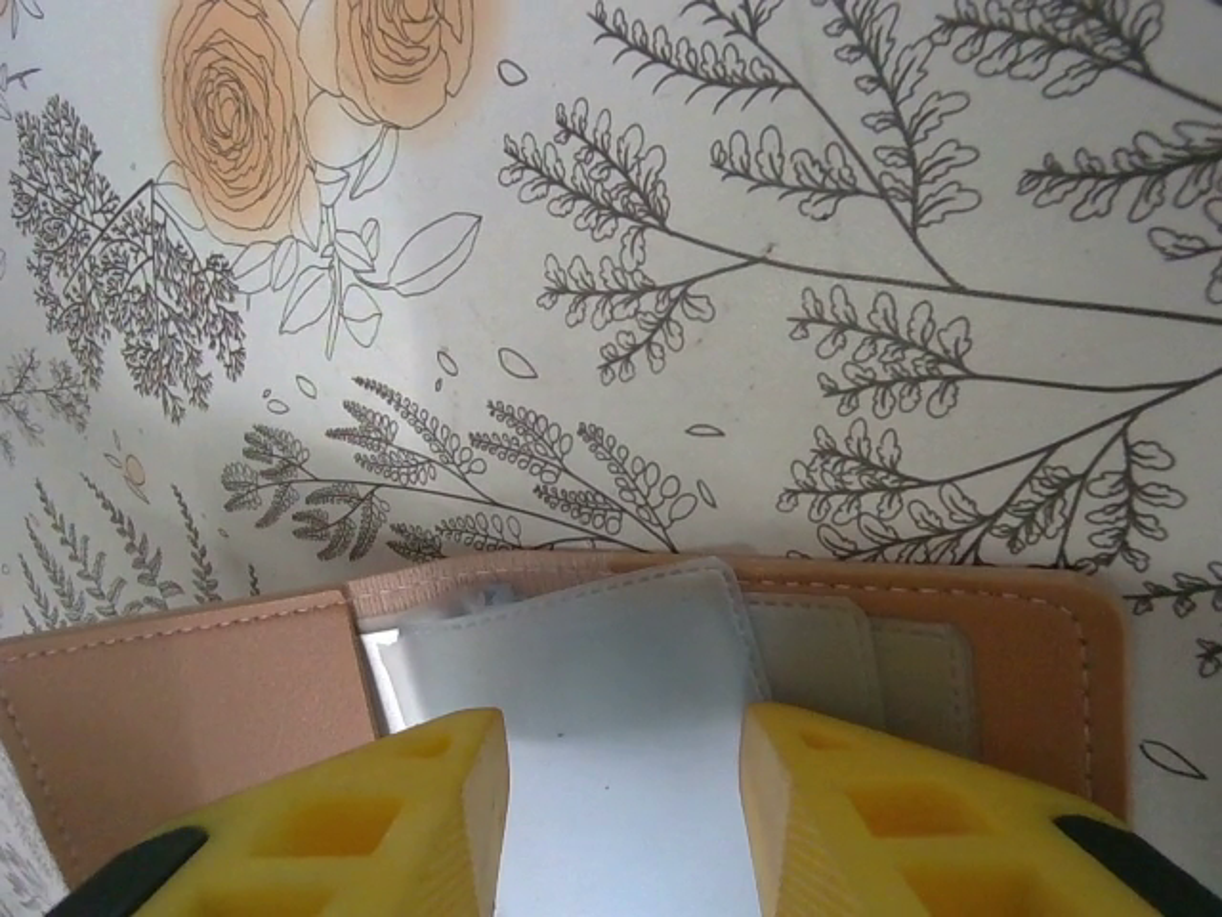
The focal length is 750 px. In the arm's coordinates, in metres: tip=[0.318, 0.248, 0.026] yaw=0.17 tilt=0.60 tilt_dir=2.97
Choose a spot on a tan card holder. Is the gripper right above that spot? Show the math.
Tan card holder: pixel (138, 721)
Where the gripper would land: (652, 716)
Offset right in the picture ≈ -0.073 m
Offset up in the picture ≈ -0.008 m
Picture right, in the arm's axes = (cos(yaw), sin(yaw)) = (cos(0.17), sin(0.17)) = (0.986, 0.169)
Picture up, in the arm's axes = (-sin(yaw), cos(yaw)) = (-0.169, 0.986)
Move = offset right × picture right + offset up × picture up = -0.073 × (0.986, 0.169) + (-0.008) × (-0.169, 0.986) = (-0.071, -0.020) m
Target = tip + move = (0.318, 0.248) + (-0.071, -0.020) = (0.247, 0.228) m
Distance to move = √((-0.071)² + (-0.020)²) = 0.074 m
Lined up (within 0.02 m)? 0.074 ≥ 0.02, so no
